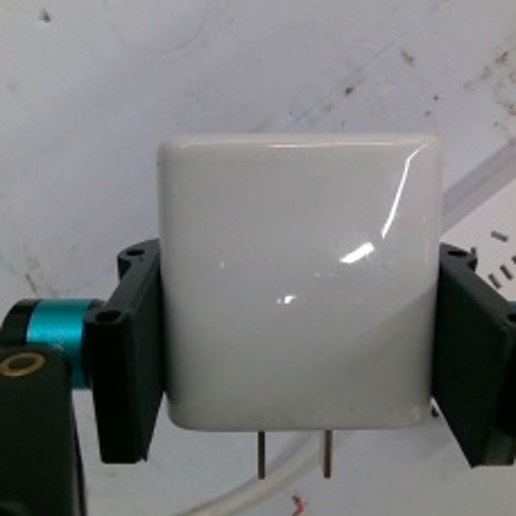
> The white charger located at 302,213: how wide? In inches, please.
2 inches
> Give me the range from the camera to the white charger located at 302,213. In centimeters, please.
9 centimeters
